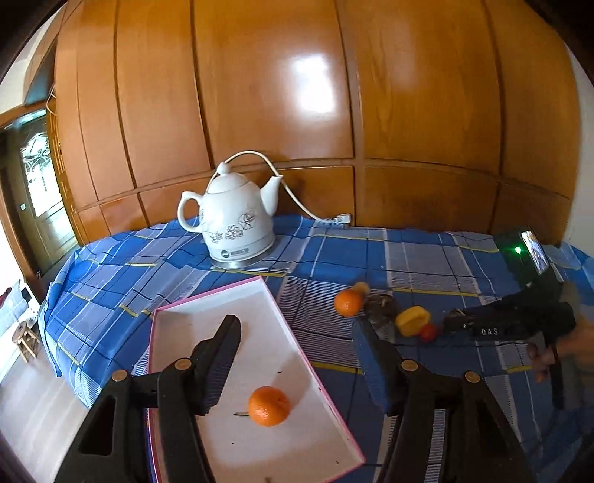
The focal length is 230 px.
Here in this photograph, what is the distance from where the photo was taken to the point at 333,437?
167 millimetres

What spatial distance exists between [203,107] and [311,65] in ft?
0.98

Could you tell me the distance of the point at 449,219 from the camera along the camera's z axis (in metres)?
0.47

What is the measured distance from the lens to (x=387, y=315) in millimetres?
279

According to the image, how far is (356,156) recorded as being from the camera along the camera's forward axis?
1.543 feet

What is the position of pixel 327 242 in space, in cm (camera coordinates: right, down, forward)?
(6.8, -3.6, 47.6)

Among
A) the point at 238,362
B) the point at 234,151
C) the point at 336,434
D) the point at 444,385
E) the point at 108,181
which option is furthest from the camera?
the point at 108,181

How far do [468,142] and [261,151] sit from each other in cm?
50.3

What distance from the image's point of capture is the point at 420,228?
0.51 meters

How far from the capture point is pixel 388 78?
13.36 inches

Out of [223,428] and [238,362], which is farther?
[238,362]

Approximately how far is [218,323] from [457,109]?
0.63m

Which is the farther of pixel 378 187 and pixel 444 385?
pixel 378 187

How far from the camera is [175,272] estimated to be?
0.44m

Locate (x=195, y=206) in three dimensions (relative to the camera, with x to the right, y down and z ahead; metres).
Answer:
(-0.317, -0.167, 0.661)

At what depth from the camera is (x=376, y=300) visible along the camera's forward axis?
0.970 ft

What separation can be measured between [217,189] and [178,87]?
1.304 feet

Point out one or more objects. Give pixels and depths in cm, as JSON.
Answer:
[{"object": "tray", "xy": [260, 334], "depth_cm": 29.2}, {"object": "orange", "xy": [269, 405], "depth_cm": 17.3}]
